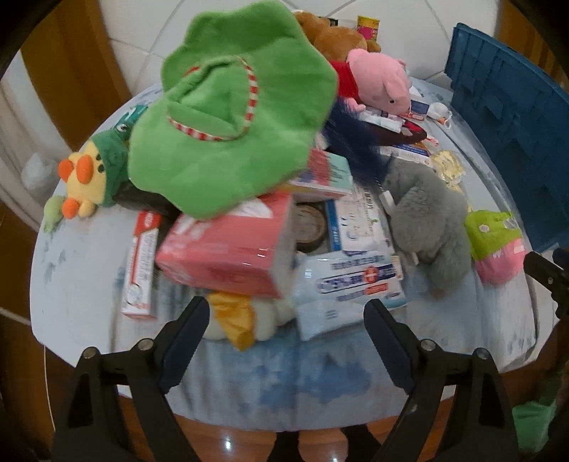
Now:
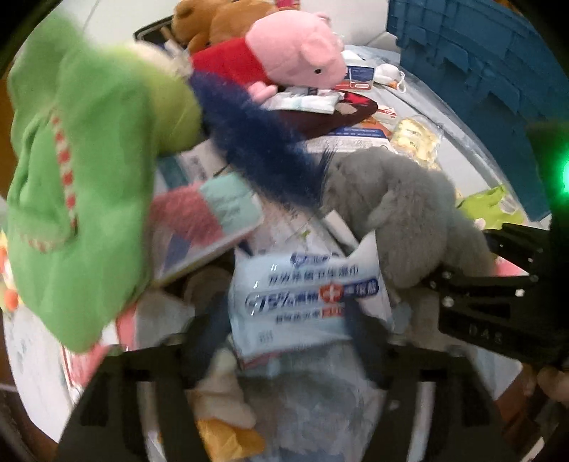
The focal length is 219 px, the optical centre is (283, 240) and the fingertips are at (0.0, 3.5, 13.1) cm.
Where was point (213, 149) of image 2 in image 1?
[323, 138]
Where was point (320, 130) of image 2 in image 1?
[388, 142]
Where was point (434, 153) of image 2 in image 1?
[458, 179]
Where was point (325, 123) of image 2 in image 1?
[392, 138]
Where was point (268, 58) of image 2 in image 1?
[362, 84]
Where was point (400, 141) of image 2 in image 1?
[435, 159]
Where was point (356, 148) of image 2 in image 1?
[409, 158]
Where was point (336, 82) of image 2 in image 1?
[401, 112]
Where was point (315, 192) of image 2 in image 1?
[380, 179]
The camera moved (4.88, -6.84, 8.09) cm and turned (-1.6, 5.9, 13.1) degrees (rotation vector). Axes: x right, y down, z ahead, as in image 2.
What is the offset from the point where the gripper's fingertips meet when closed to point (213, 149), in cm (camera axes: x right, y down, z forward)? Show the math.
Match in image 1: (323, 138)
Lens distortion: too large to triangulate
Depth by eye: about 16.1 cm
Right of the camera: about -5.7 cm
Down from the camera: about -7.5 cm
From the fingertips = (right, down, depth) - fingertips = (-5.7, -7.5, 16.1) - (0.0, 3.5, 13.1) = (-5.7, -11.0, 3.0) cm
Between the fingers? no
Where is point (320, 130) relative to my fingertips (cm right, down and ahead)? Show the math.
Match in image 1: (388, 142)
Lens distortion: too large to triangulate
Depth by eye: about 17.7 cm
Right of the camera: about 3.3 cm
Down from the camera: about -9.9 cm
From the fingertips = (right, down, depth) - fingertips = (3.3, -9.9, 17.7) - (0.0, 3.5, 13.1) = (3.3, -13.4, 4.6) cm
Between the fingers? no
